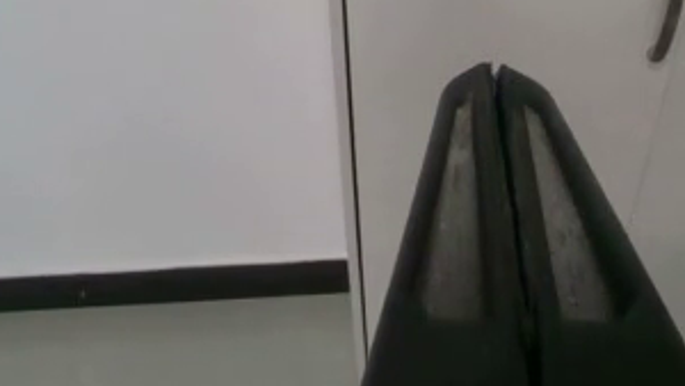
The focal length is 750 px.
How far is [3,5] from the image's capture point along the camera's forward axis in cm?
80.9

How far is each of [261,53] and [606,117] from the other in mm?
430

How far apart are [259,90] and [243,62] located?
42 millimetres

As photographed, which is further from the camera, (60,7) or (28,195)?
(28,195)

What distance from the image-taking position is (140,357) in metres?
1.102

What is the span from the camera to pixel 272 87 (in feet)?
2.916

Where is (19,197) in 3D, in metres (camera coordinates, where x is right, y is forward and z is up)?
(-0.409, 1.006, -0.003)

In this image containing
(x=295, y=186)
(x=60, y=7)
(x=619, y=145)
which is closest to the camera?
(x=619, y=145)

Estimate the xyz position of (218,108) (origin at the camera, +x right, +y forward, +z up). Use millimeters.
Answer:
(-147, 908, 103)

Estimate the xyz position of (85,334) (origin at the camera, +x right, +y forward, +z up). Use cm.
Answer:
(-36.1, 113.1, -19.8)

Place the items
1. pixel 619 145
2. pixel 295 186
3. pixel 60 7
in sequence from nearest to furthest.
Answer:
pixel 619 145 → pixel 60 7 → pixel 295 186

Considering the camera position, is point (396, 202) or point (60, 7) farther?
point (60, 7)

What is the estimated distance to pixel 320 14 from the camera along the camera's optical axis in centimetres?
81.5

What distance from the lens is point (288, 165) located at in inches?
38.49

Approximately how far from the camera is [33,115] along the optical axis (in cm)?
91.3

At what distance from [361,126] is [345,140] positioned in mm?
16

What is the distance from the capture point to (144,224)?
1050 mm

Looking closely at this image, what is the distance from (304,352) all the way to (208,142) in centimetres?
34.0

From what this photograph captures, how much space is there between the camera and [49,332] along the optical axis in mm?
1138

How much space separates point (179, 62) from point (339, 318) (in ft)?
1.502

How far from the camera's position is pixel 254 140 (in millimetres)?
947

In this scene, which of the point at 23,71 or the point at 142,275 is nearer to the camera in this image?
the point at 23,71

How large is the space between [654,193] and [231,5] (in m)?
0.478
